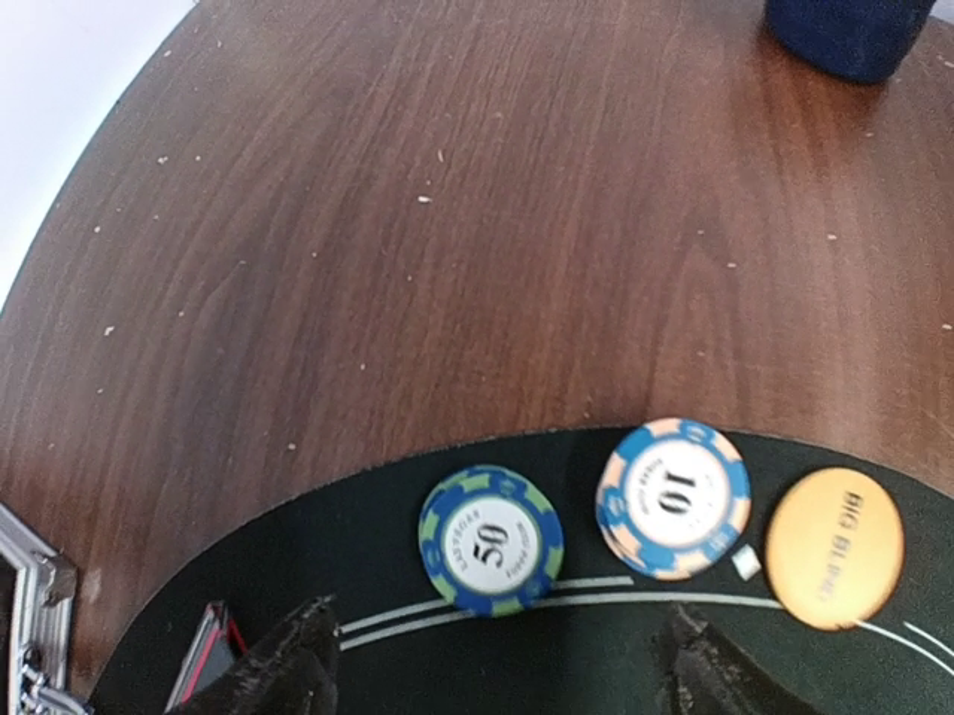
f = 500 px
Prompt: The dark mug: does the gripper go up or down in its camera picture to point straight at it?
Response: Up.

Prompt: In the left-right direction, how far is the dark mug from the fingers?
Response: Right 0.171 m.

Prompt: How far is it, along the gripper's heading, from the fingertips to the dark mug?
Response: 0.148 m.

